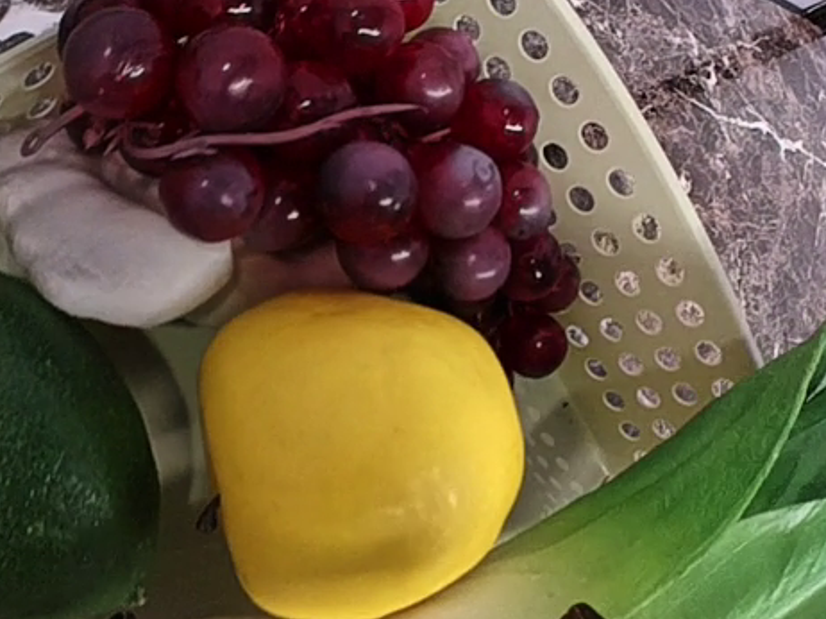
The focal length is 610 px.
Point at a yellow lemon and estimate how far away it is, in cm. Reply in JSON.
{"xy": [360, 453], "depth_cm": 10.7}
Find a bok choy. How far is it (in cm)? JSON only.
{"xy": [730, 534], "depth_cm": 10.3}
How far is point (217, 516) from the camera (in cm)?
16.4
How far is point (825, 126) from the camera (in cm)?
41.9
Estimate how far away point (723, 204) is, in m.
0.301
